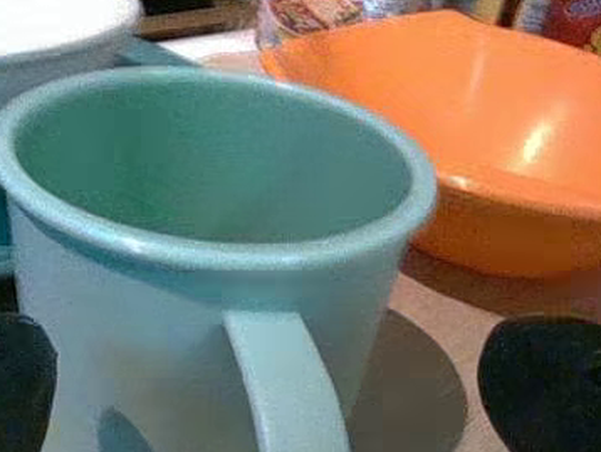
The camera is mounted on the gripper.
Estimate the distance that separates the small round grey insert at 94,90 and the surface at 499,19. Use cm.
not in frame
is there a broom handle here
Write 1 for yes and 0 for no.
0
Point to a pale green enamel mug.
207,298
